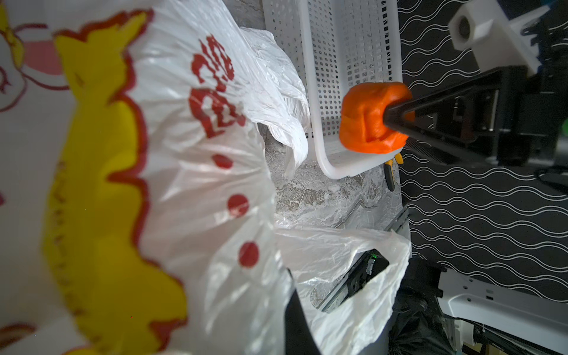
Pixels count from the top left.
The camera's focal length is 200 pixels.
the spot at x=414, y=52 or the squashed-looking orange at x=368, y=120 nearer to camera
The squashed-looking orange at x=368, y=120.

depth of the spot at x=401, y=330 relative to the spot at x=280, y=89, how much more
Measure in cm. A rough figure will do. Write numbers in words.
Thirty-four centimetres.

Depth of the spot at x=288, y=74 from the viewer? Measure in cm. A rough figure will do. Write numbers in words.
Twenty-one centimetres.

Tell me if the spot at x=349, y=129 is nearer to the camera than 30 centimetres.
Yep.

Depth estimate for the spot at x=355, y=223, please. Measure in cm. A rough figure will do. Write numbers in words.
Forty-six centimetres.

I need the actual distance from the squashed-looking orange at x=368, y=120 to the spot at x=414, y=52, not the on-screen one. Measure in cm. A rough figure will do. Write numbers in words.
Fifty-seven centimetres.

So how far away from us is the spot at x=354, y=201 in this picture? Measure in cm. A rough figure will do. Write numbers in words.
Forty-six centimetres.

